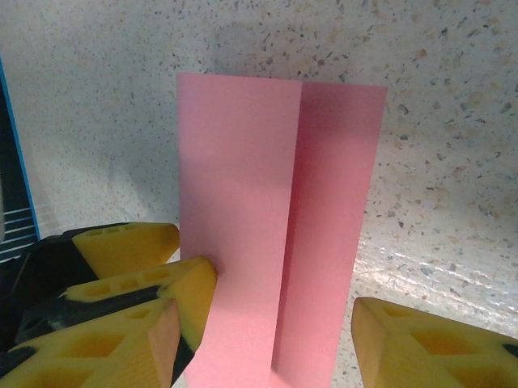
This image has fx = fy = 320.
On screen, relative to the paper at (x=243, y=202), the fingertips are lower.
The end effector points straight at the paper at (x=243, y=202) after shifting 0.009 m to the left and 0.007 m up.
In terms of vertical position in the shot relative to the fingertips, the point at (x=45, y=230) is further up.
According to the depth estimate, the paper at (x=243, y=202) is 0.142 m from the camera.
